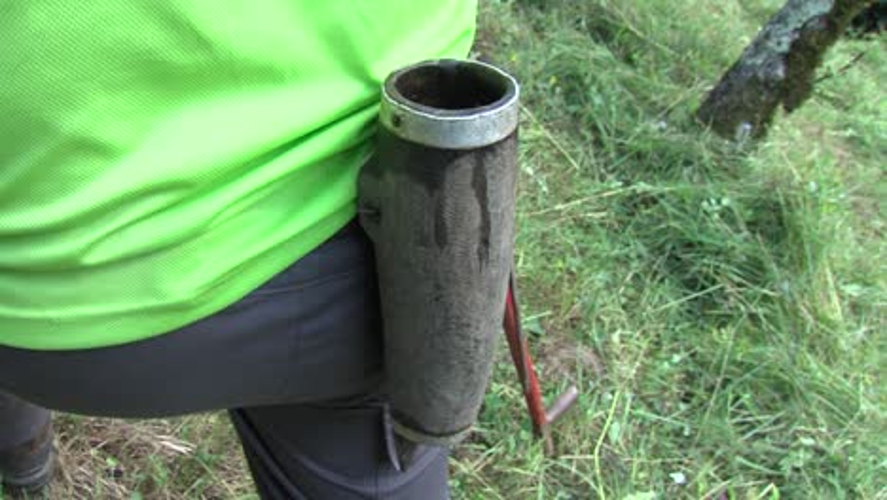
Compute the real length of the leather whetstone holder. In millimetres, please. approximately 236 millimeters
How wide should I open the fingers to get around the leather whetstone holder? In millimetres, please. approximately 86 millimeters
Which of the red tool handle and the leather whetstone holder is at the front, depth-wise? the leather whetstone holder
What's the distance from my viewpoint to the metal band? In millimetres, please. approximately 819 millimeters
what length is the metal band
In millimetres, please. approximately 81 millimeters
